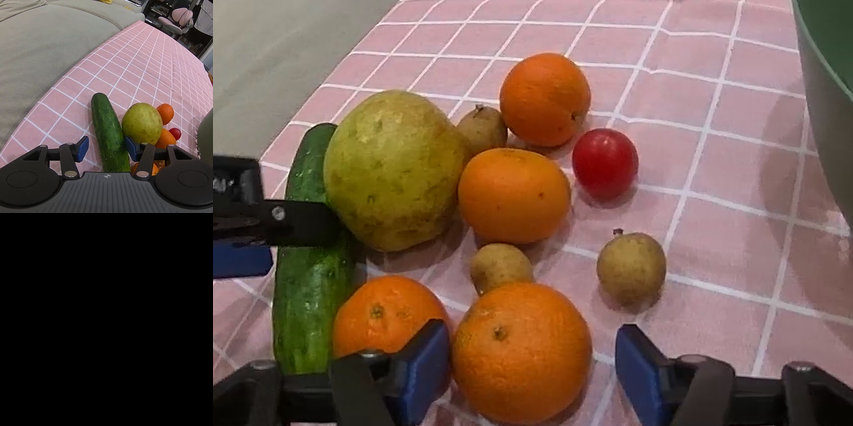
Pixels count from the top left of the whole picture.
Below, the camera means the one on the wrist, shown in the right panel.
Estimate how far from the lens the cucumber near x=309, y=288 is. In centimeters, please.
Roughly 19 cm.

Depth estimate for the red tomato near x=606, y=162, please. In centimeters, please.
Roughly 20 cm.

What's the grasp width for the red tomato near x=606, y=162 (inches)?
Roughly 1 in.

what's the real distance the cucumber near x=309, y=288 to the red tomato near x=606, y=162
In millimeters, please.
Roughly 130 mm.

